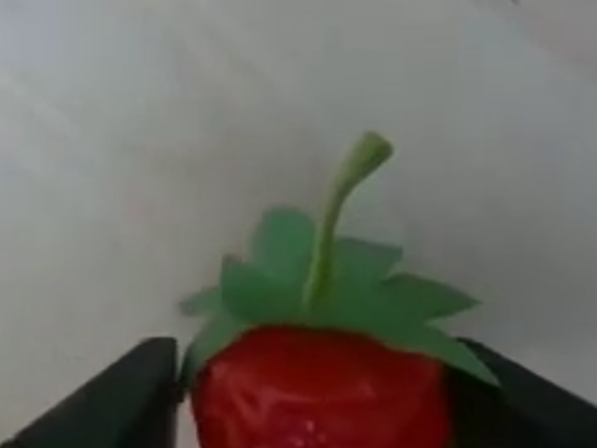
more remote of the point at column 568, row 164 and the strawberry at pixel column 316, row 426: point at column 568, row 164
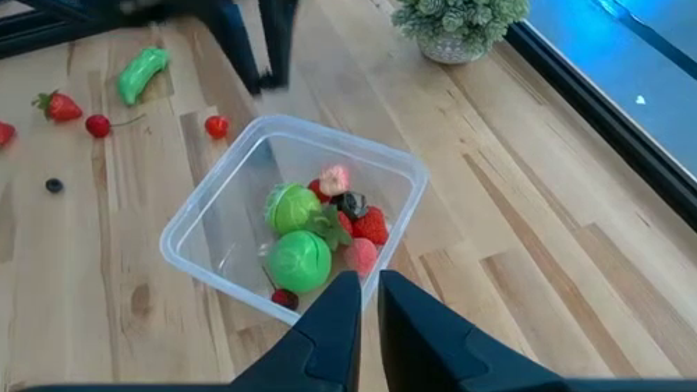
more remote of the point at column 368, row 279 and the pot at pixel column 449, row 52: pot at pixel column 449, row 52
